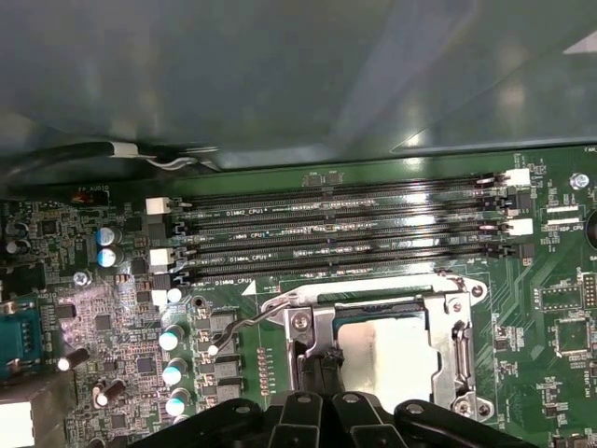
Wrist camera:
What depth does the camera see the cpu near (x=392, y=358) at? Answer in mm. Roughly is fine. 162 mm
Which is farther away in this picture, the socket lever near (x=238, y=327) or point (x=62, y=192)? the socket lever near (x=238, y=327)
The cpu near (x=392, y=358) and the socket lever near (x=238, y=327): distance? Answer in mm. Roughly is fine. 70 mm
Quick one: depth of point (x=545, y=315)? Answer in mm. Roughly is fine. 173 mm
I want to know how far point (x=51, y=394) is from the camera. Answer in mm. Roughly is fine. 150 mm
